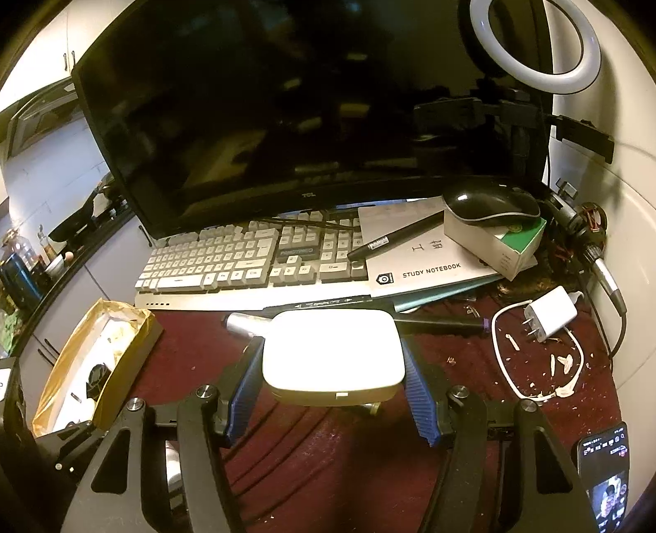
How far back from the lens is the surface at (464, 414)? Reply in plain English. Relative to the camera, the surface at (464, 414) sits at a depth of 6.2 centimeters.
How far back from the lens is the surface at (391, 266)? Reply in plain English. Relative to the camera, the surface at (391, 266) sits at a depth of 26.9 centimeters.
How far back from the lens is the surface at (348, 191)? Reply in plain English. Relative to the camera, the surface at (348, 191) sits at a depth of 34.6 centimeters.
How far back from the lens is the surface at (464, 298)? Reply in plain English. Relative to the camera, the surface at (464, 298) sits at a depth of 24.2 centimeters.
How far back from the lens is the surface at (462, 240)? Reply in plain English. Relative to the camera, the surface at (462, 240) sits at a depth of 25.1 centimeters.
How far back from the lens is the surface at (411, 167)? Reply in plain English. Relative to the camera, the surface at (411, 167) sits at a depth of 30.5 centimeters.
